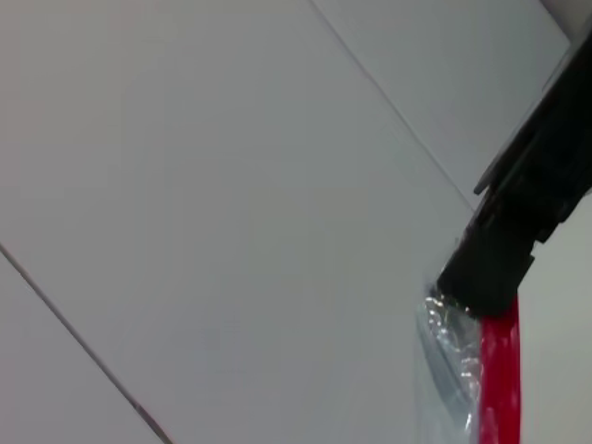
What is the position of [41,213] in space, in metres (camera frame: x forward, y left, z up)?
(0.422, 0.130, 0.004)

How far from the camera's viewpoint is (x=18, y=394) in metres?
0.383

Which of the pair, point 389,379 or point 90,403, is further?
point 389,379

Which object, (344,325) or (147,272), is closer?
(147,272)

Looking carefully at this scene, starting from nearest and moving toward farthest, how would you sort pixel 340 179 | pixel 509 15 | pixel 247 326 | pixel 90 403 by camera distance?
pixel 90 403
pixel 247 326
pixel 340 179
pixel 509 15

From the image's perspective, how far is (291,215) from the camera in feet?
1.693

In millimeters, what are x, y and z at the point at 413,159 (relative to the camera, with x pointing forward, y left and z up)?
(596, -84, 45)

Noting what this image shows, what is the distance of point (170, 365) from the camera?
17.16 inches

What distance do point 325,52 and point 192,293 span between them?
21.4 centimetres

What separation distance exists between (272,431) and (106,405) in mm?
102

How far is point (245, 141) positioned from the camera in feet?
1.686

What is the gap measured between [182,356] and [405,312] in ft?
0.562

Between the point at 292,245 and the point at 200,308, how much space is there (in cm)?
8.1

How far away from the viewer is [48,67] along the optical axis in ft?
1.487

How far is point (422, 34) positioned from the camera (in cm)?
64.4

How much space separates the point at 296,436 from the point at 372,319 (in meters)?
0.098

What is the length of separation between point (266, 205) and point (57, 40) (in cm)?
15.3

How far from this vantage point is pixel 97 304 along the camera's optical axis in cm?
42.2

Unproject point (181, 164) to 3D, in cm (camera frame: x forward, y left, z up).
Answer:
(48.1, 6.7, 3.3)

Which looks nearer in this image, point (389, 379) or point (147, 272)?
point (147, 272)

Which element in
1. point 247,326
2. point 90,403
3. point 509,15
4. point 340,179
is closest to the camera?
point 90,403

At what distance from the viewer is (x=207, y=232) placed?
0.476 meters

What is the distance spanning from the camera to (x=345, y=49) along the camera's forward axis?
593 mm
